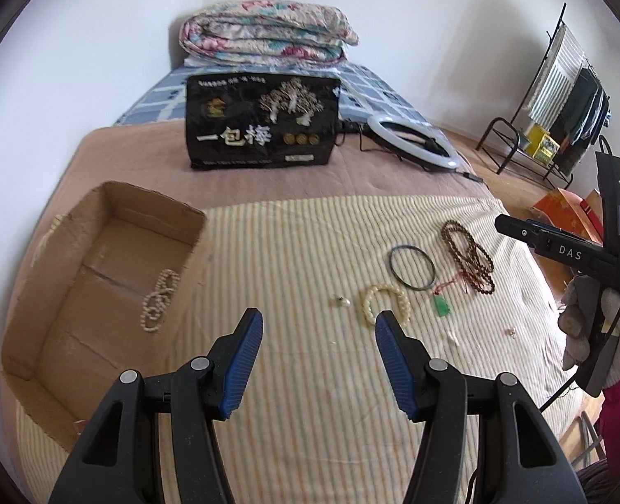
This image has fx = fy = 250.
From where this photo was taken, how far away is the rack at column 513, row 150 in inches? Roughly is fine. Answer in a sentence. From the viewpoint of this photo, the rack at column 513, row 150 is 50 inches away.
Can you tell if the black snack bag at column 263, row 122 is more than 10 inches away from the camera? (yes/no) yes
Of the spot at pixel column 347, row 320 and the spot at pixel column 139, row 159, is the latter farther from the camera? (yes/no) yes
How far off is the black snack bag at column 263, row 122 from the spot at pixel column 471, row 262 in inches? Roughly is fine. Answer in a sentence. Measured point to point, the spot at pixel column 471, row 262 and the black snack bag at column 263, row 122 are 15 inches apart.
